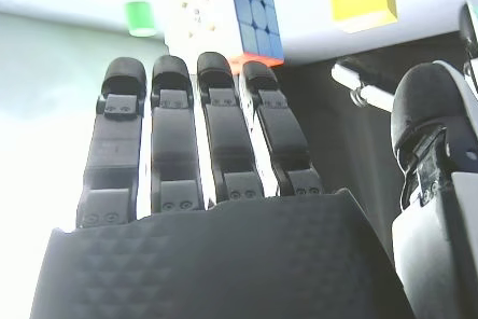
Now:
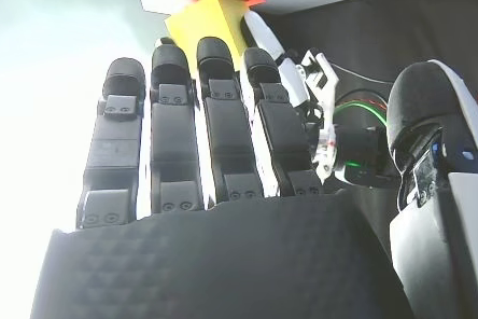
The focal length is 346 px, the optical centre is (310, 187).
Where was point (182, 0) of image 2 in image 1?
hidden
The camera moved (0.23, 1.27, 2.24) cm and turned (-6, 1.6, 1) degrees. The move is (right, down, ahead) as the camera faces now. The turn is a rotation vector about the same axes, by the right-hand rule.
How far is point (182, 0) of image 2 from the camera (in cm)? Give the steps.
In image 1: hidden, so can't triangulate
Depth by eye ≈ 32.0 cm
